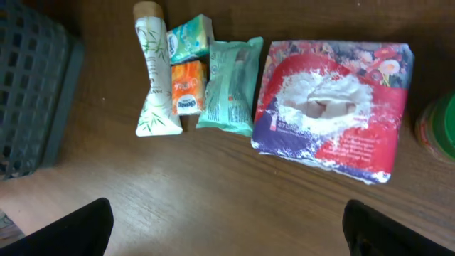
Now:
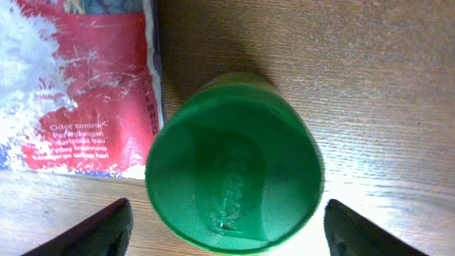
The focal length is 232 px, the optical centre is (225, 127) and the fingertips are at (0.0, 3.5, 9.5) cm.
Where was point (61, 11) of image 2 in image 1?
[378, 83]
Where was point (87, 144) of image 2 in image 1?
[359, 150]
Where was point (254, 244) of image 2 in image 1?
out of view
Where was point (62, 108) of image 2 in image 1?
[359, 127]
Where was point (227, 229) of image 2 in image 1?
out of view
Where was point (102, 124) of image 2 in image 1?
[376, 141]
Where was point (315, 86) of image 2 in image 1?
out of view
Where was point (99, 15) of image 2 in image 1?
[396, 88]
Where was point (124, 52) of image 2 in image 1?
[400, 107]
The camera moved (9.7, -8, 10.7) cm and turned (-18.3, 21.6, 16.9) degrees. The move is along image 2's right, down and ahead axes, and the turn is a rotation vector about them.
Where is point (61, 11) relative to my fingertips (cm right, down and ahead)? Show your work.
Same point in image 1: (378, 83)
Lens distortion: small
Without the rotation = (378, 83) rotated by (18.3, -21.6, -16.9) degrees = (257, -19)
Disparity in x = 257 − 61 = 196 px
Pixels from centre = 257 − 225 = 32 px
Depth = (focal length × move right − pixels from centre × move ahead) / disparity = (232 × 9.7 − 32 × 10.7) / 196 = (2250.4 − 342.4) / 196 = 1908 / 196 = 9.7 cm
Right of the camera ≈ -7.0 cm
Down from the camera ≈ -5.0 cm
From the fingertips = (right, down, depth) − fingertips = (-7.0, -5.0, 9.7) − (0.0, 3.5, 9.5) = (-7.0, -8.5, 0.2) cm
Between the fingers? no
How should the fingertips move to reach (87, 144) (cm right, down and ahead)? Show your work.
Same point in image 1: (359, 150)
Lens distortion: small
Without the rotation = (359, 150) rotated by (18.3, -21.6, -16.9) degrees = (253, 52)
Disparity in x = 253 − 87 = 166 px
Pixels from centre = 253 − 225 = 28 px
Depth = (focal length × move right − pixels from centre × move ahead) / disparity = (232 × 9.7 − 28 × 10.7) / 166 = (2250.4 − 299.6) / 166 = 1950.8 / 166 = 11.8 cm
Right of the camera = (x − centre x) × depth / focal length = (87 − 225) × 11.8 / 232 = -7.0 cm
Down from the camera = (y − centre y) × depth / focal length = (144 − 127) × 11.8 / 232 = 0.9 cm
From the fingertips = (right, down, depth) − fingertips = (-7.0, 0.9, 11.8) − (0.0, 3.5, 9.5) = (-7.0, -2.6, 2.3) cm
Between the fingers? no
